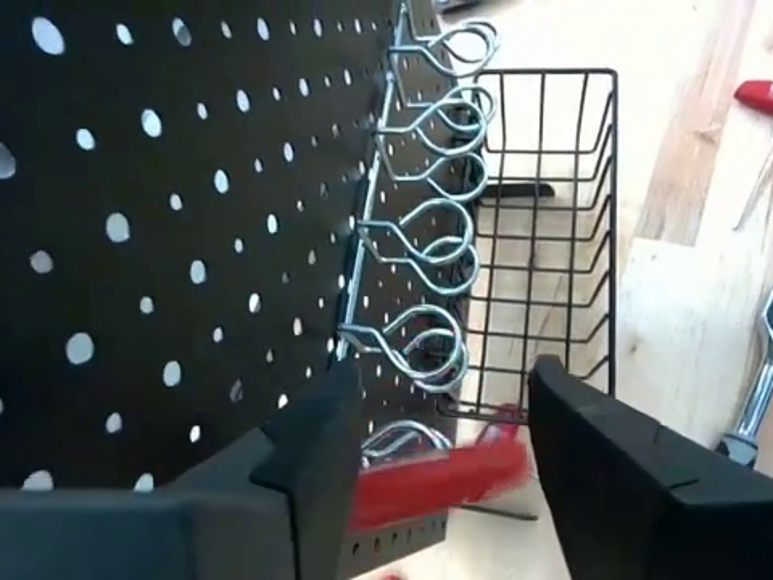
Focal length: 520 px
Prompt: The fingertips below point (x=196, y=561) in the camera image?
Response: no

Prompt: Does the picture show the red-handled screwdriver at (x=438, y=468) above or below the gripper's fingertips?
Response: below

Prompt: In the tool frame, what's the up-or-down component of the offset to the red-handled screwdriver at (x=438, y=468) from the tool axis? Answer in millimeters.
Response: down 34 millimetres

